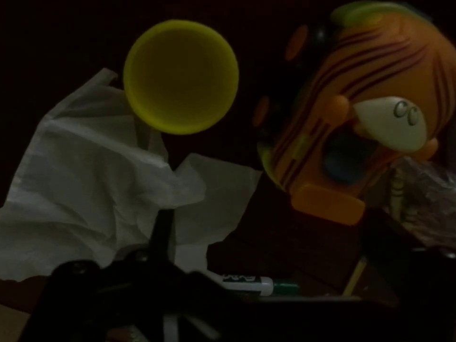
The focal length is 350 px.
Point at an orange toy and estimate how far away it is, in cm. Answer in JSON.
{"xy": [375, 103], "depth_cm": 17.1}
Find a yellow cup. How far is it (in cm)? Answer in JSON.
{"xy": [181, 70], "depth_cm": 20.0}
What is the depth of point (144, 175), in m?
0.23
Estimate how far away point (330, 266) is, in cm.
32.6
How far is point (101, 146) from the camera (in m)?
0.22
